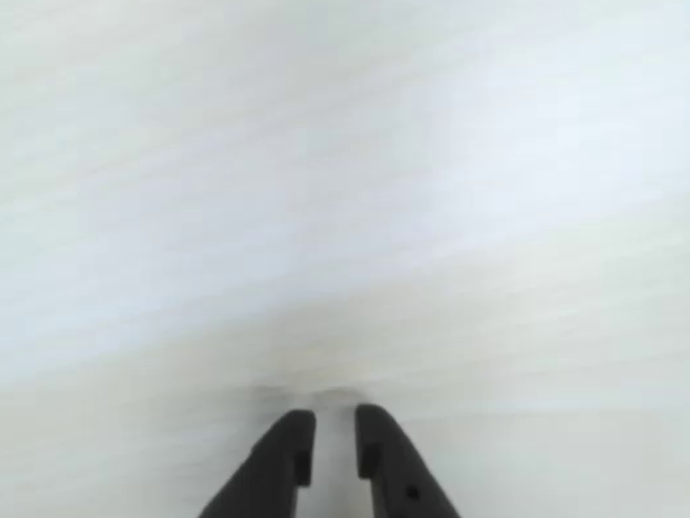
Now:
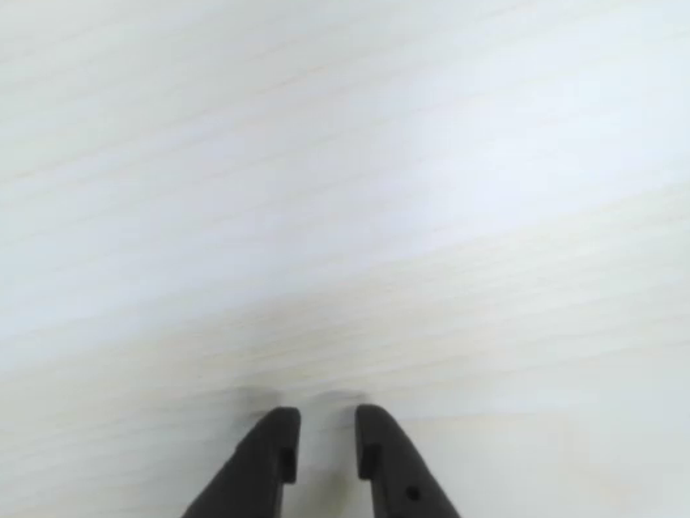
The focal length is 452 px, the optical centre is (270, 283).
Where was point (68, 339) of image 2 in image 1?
[94, 343]
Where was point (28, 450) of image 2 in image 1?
[57, 449]
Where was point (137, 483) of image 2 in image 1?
[161, 482]
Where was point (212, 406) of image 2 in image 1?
[232, 408]
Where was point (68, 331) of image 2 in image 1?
[94, 335]
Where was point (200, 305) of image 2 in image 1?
[220, 310]
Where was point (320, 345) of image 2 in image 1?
[337, 349]
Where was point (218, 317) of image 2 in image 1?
[237, 321]
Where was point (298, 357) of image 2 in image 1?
[316, 361]
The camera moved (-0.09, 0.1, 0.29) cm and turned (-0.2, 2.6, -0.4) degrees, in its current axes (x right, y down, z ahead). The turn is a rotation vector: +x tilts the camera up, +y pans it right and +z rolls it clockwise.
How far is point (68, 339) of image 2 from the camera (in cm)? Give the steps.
Match in image 1: (94, 343)
Lens distortion: small
Without the rotation = (94, 343) rotated by (0.2, -2.6, 0.4) degrees = (70, 341)
Disparity in x = 70 - 68 = 2 px, too small to triangulate
Depth ~ 13.4 cm
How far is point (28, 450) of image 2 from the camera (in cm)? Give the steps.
Match in image 1: (57, 449)
Lens distortion: small
Without the rotation = (57, 449) rotated by (0.2, -2.6, 0.4) degrees = (30, 449)
Disparity in x = 30 - 28 = 2 px, too small to triangulate
Depth ~ 13.6 cm
